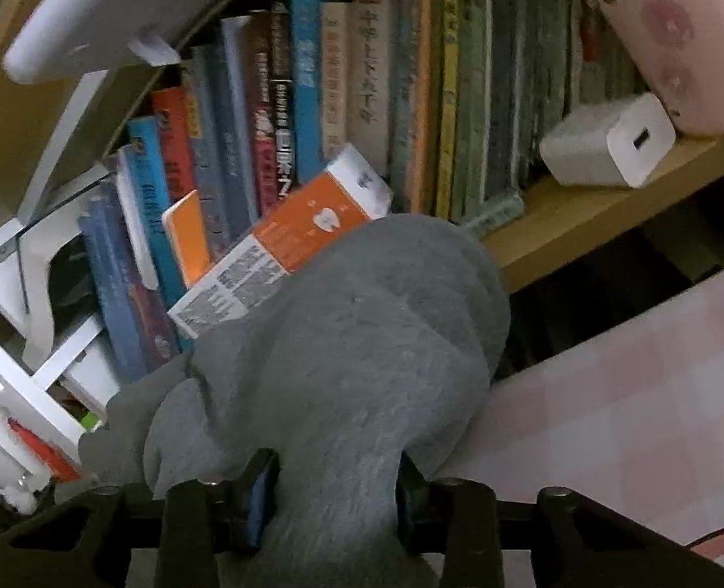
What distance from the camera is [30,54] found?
158 mm

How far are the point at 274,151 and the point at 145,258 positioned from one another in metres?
0.146

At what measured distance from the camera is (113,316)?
40.7cm

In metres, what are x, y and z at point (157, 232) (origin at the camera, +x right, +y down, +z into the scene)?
(-0.150, -0.048, 0.337)

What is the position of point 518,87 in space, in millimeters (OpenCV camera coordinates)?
(81, -108, 227)

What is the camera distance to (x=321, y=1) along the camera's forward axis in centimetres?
22.8

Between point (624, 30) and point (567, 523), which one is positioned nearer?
point (567, 523)

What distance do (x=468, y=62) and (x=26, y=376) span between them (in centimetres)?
43.7

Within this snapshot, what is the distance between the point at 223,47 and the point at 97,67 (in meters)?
0.075

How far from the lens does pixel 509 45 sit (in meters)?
0.218

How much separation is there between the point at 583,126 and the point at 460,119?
71mm

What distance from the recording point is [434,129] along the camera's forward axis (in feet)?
0.817

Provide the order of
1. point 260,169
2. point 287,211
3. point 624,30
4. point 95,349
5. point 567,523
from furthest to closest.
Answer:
point 95,349, point 260,169, point 287,211, point 624,30, point 567,523

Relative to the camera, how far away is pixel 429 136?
25.1 cm

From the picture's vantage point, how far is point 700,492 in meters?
0.105

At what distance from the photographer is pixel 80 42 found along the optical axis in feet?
0.574

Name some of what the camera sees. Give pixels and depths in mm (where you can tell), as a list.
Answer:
- pink checked cover (702,398): 129 mm
- pink container (702,23)
- white charger (612,144): 172 mm

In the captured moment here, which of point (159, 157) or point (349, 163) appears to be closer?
point (349, 163)
